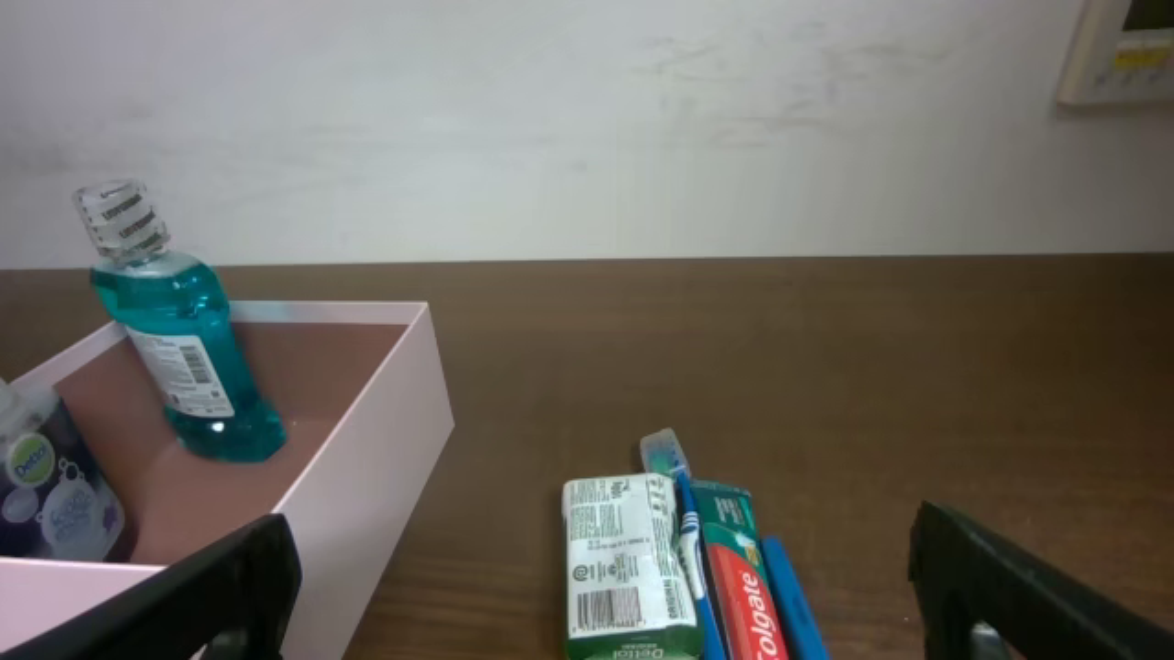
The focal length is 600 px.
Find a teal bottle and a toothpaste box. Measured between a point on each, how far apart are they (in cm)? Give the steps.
Teal bottle: at (160, 292), depth ≈ 31.2 cm
Toothpaste box: at (753, 626), depth ≈ 24.3 cm
Offset in the image plane ≈ 32.6 cm
Depth offset = 31.2 − 24.3 = 6.9 cm
Distance = √(offset in the image plane² + depth offset²) = √(32.6² + 6.9²) = 33.3 cm
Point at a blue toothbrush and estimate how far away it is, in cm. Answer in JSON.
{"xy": [663, 455], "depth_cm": 34.4}
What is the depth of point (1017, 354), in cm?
43.6
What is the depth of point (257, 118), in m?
0.60
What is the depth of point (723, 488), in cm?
32.5
